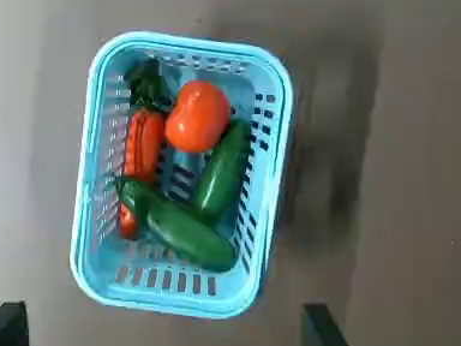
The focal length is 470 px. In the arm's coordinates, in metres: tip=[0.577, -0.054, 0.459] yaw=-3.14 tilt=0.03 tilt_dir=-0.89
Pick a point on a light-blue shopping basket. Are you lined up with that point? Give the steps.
Light-blue shopping basket: pixel (167, 296)
Spot straight below the gripper: (195, 155)
Gap right in the image ≈ -0.026 m
Gap up in the image ≈ -0.130 m
Image right, in the arm's axes = (cos(yaw), sin(yaw)) = (cos(-3.14), sin(-3.14)) = (-1.000, -0.002)
Image up, in the arm's axes = (-sin(yaw), cos(yaw)) = (0.002, -1.000)
Move = gap right * image right + gap up * image up = -0.026 * (-1.000, -0.002) + (-0.130) * (0.002, -1.000) = (0.026, 0.130) m
Goal = tip + move = (0.577, -0.054) + (0.026, 0.130) = (0.603, 0.076) m
Distance to move = sqrt(0.026^2 + 0.130^2) = 0.133 m
Lined up (within 0.02 m)? 0.133 >= 0.02, so no
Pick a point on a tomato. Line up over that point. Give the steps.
Tomato: pixel (199, 117)
Spot straight below the gripper: (195, 155)
Gap right in the image ≈ 0.007 m
Gap up in the image ≈ 0.052 m
Image right, in the arm's axes = (cos(yaw), sin(yaw)) = (cos(-3.14), sin(-3.14)) = (-1.000, -0.002)
Image up, in the arm's axes = (-sin(yaw), cos(yaw)) = (0.002, -1.000)
Move = gap right * image right + gap up * image up = 0.007 * (-1.000, -0.002) + 0.052 * (0.002, -1.000) = (-0.007, -0.052) m
Goal = tip + move = (0.577, -0.054) + (-0.007, -0.052) = (0.570, -0.106) m
Distance to move = sqrt((-0.007)^2 + (-0.052)^2) = 0.052 m
Lined up before moving (within 0.02 m)? 0.052 >= 0.02, so no
